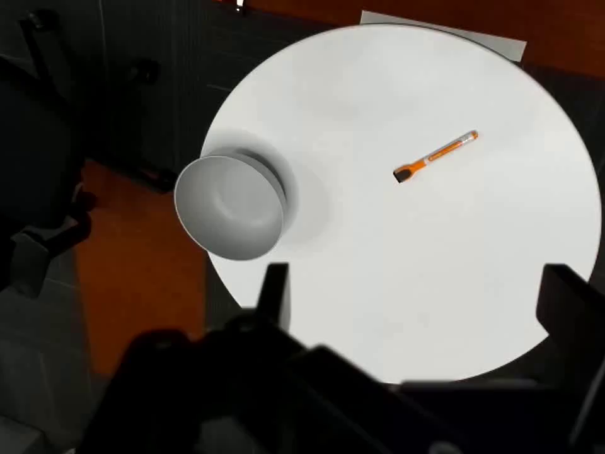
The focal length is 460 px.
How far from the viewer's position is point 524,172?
1.943 feet

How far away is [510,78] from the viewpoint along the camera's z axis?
21.46 inches

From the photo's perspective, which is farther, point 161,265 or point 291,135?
point 161,265

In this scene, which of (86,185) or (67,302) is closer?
(86,185)

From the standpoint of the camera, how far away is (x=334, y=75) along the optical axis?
60.2 cm

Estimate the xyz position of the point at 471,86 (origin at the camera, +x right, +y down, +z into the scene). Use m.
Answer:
(0.208, -0.174, 0.561)

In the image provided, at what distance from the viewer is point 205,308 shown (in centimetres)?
163.0

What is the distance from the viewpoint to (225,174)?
26.31 inches

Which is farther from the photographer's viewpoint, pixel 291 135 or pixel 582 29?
pixel 582 29

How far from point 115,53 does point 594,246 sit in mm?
1282

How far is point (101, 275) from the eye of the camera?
5.597 feet

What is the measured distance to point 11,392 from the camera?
2273mm

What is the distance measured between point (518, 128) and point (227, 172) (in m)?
0.393

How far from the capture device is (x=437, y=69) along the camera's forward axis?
56.2cm

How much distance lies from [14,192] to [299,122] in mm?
796

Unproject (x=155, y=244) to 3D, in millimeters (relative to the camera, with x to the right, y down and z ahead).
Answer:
(-483, 57, 1556)

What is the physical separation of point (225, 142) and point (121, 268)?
3.755 feet

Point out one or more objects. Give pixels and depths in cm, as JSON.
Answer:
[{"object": "pen", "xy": [437, 157], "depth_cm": 61.3}]
